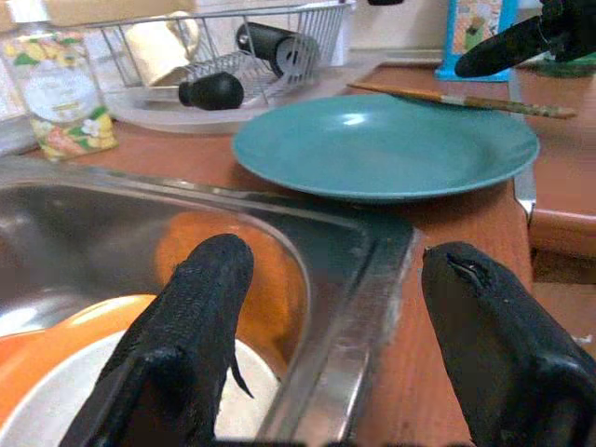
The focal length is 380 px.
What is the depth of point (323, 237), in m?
0.24
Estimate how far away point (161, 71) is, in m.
0.51
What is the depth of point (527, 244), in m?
0.23
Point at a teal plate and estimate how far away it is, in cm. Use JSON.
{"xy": [367, 148], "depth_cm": 34.6}
